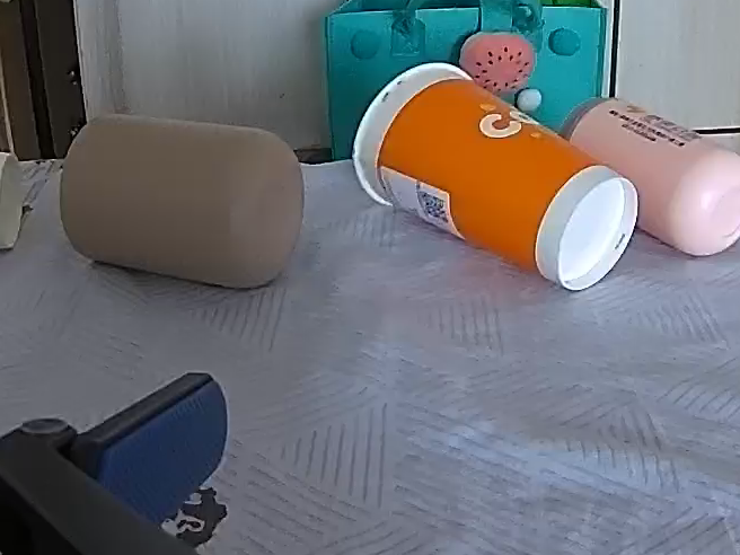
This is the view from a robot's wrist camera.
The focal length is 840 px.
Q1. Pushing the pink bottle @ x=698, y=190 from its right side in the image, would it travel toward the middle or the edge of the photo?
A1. the middle

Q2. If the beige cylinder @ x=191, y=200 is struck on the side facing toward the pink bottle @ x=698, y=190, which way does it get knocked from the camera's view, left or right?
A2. left

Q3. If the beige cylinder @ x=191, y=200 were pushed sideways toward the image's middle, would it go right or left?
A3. right

